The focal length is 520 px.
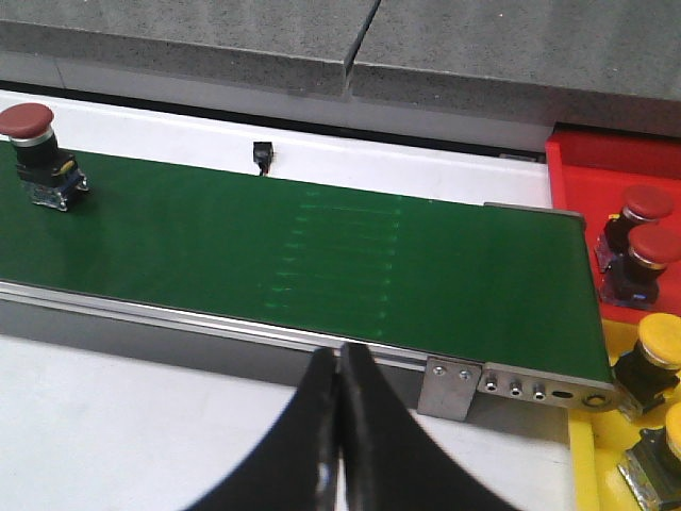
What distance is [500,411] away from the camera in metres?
0.37

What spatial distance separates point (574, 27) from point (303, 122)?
1.083 ft

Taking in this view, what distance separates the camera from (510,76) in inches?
20.59

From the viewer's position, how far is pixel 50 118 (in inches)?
14.65

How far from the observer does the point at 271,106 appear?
61.3 cm

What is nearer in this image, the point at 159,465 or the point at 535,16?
the point at 159,465

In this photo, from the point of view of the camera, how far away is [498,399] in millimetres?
377

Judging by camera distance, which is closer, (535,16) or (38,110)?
(38,110)

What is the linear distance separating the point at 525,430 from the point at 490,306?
9.2 centimetres

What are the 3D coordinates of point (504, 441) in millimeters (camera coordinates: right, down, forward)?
(113, 134, 357)

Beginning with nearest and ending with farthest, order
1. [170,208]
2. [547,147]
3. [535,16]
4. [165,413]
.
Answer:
[165,413]
[170,208]
[547,147]
[535,16]

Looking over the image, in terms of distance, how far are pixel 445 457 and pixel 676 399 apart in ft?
1.27

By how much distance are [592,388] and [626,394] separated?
70 millimetres

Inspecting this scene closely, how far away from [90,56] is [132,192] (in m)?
0.27

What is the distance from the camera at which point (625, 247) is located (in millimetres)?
437

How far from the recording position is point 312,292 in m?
0.36

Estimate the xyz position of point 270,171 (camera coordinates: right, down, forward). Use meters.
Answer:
(-0.072, -0.077, 0.564)

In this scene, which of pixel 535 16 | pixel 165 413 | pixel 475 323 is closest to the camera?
pixel 475 323

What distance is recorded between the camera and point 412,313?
0.34 metres

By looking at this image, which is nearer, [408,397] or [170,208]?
[408,397]

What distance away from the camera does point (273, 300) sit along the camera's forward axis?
13.83 inches

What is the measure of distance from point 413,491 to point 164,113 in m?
0.65

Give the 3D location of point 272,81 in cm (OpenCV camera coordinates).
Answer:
(-7.0, -17.6, 57.2)
